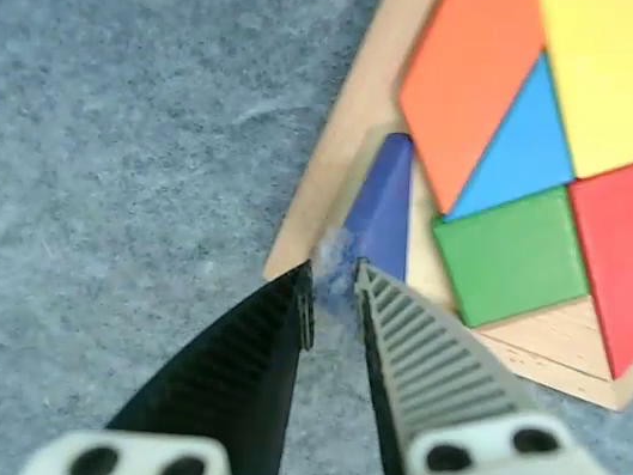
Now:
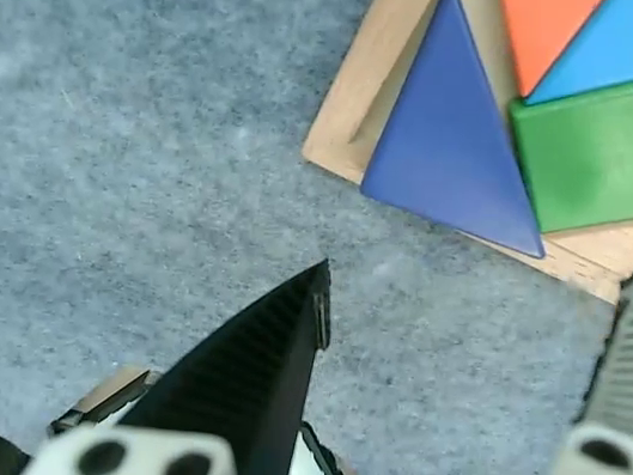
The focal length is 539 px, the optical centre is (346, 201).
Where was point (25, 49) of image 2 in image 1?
[10, 210]
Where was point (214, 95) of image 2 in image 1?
[183, 235]
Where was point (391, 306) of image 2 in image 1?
[353, 415]
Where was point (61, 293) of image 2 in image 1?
[25, 444]
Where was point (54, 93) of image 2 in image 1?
[35, 247]
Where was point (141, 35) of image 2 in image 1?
[119, 191]
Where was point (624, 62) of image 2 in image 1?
[510, 185]
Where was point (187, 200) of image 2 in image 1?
[157, 332]
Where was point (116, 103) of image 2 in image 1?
[93, 250]
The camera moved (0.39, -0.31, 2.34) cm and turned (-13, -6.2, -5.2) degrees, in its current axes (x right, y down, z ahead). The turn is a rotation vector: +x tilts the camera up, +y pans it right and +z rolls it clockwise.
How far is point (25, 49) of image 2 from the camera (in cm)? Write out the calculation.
Match in image 1: (10, 210)
Lens distortion: small
With the camera's turn undone = (10, 210) rotated by (13, 6.2, 5.2) degrees = (84, 62)
Shift in x = 84 - 25 = 59 px
Pixels from centre = 84 - 346 = -262 px
Depth = (focal length · move right - pixels from centre · move ahead) / shift = (539 · 0.39 - (-262) · 2.34) / 59 = (210.21 - (-613.08)) / 59 = 823.29 / 59 = 14.0 cm
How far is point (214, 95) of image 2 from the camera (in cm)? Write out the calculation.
Match in image 1: (183, 235)
Lens distortion: small
With the camera's turn undone = (183, 235) rotated by (13, 6.2, 5.2) degrees = (246, 100)
Shift in x = 246 - 214 = 32 px
Pixels from centre = 246 - 346 = -100 px
Depth = (focal length · move right - pixels from centre · move ahead) / shift = (539 · 0.39 - (-100) · 2.34) / 32 = (210.21 - (-234)) / 32 = 444.21 / 32 = 13.9 cm
